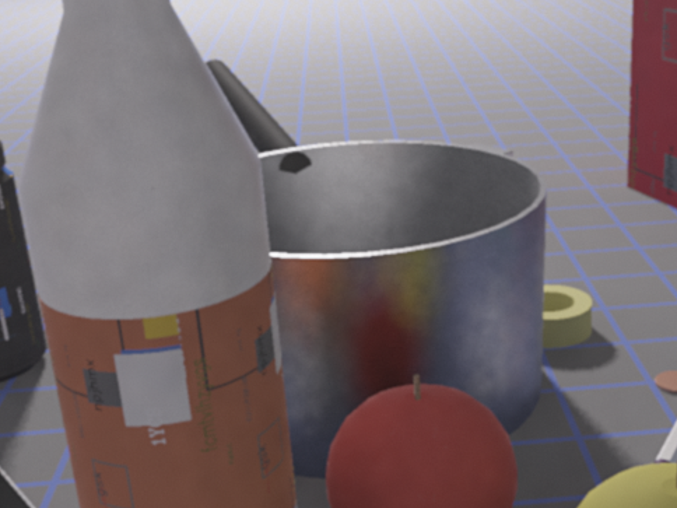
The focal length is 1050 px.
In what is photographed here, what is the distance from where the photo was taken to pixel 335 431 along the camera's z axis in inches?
19.51

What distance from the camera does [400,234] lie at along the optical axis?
2.166 feet

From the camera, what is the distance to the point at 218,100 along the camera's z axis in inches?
13.13

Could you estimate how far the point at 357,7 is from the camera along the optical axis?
211.3 centimetres

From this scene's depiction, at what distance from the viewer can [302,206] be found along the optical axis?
65.2cm

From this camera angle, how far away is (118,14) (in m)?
0.315

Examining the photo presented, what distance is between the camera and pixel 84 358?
33.4 cm

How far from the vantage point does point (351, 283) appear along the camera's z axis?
1.529 feet

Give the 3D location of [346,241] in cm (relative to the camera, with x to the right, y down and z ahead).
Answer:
(0.5, -0.8, 66.5)

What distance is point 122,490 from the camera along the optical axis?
1.142ft
